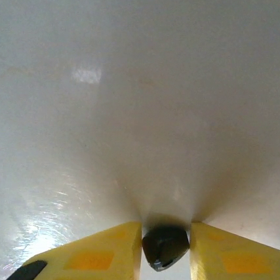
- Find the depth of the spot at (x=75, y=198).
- 8.9 centimeters
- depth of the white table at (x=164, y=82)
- 5.1 centimeters
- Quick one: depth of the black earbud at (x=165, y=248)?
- 8.8 centimeters
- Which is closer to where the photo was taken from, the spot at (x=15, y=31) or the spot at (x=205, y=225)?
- The spot at (x=15, y=31)
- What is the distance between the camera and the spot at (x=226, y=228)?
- 8.7 centimeters
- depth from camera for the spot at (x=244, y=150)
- 5.9 centimeters
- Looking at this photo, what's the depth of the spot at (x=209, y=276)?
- 5.7 centimeters
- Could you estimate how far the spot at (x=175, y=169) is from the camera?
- 6.9 centimeters
